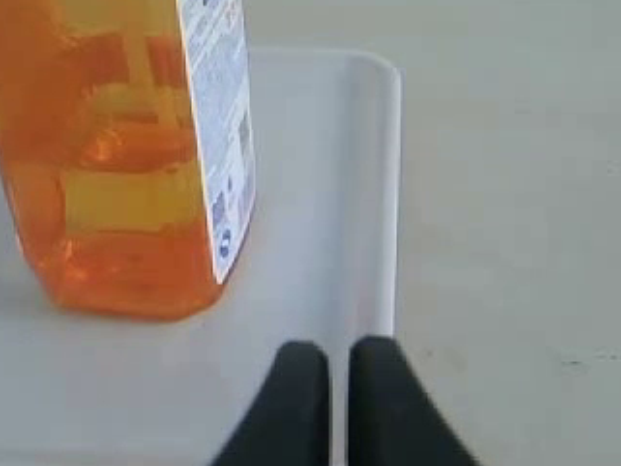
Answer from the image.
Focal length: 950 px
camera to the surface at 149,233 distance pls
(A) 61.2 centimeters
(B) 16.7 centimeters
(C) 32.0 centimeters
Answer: C
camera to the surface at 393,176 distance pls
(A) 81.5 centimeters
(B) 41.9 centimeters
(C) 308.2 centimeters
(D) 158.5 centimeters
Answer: B
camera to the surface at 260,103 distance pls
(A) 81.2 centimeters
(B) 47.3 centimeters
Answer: B
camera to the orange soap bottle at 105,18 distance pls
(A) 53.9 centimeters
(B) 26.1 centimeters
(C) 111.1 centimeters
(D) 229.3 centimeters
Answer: B
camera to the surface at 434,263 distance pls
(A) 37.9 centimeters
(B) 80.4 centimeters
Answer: A
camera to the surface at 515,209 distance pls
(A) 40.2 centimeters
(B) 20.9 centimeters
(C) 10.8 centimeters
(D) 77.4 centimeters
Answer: A
